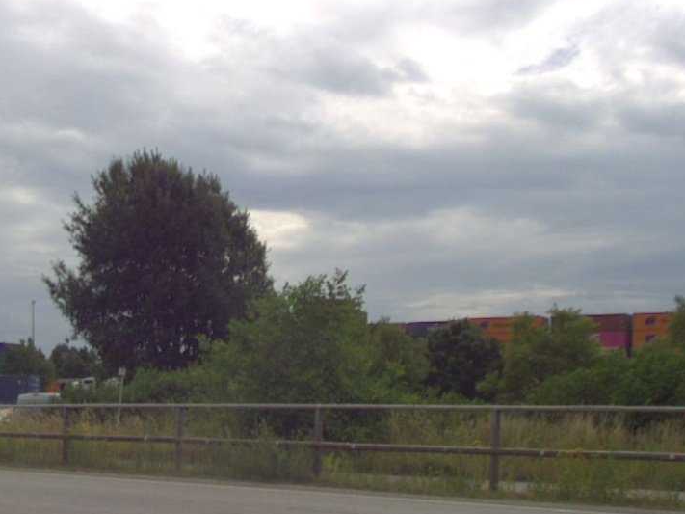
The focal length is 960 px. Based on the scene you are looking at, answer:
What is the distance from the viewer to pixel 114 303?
43434 millimetres

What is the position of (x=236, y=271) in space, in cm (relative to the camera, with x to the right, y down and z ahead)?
(-479, 58, 4424)

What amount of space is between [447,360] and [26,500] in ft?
186

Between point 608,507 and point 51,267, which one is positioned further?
point 51,267

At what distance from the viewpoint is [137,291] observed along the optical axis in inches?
1669

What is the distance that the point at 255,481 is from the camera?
14.2 metres

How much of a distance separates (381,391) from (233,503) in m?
8.84

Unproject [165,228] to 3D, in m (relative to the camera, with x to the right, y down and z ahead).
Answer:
(-7.86, -1.35, 43.09)

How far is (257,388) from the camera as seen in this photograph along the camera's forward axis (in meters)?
20.2

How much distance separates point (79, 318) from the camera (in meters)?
44.4

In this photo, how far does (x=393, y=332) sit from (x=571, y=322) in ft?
22.8

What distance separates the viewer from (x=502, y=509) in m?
11.6

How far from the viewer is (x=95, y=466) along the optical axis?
53.6ft

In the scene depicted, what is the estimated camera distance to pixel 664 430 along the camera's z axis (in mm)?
20457

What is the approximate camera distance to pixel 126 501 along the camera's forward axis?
11.9 m

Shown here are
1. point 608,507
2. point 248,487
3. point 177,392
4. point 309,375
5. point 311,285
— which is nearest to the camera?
point 608,507

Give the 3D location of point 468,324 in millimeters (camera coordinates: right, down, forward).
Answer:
(8392, 4619, 70678)

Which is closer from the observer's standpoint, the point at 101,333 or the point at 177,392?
the point at 177,392

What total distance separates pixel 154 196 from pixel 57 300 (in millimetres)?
7089

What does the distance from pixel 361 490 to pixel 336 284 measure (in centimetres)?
800

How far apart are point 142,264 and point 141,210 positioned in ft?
7.65

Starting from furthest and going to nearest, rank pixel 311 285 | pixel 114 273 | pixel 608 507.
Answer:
pixel 114 273, pixel 311 285, pixel 608 507

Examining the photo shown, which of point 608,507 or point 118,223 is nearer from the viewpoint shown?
point 608,507
